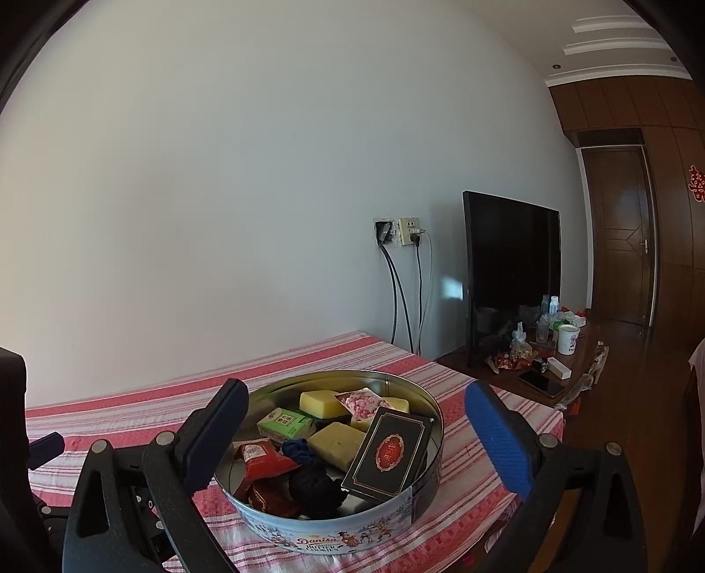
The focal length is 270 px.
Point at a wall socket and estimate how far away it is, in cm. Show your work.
Pixel: (407, 225)
Edge pixels: (407, 217), (409, 244)
Span in the image = √((409 - 407)² + (244 - 217)²) = 27 px
Real span ≈ 8.5 cm
Depth = focal length × real span / span in the image = 270 × 8.5 / 27 = 85.0 cm
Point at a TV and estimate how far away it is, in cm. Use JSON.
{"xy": [512, 237], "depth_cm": 81.0}
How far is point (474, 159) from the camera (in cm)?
94.6
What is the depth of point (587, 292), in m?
2.169
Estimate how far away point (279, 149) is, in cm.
58.6
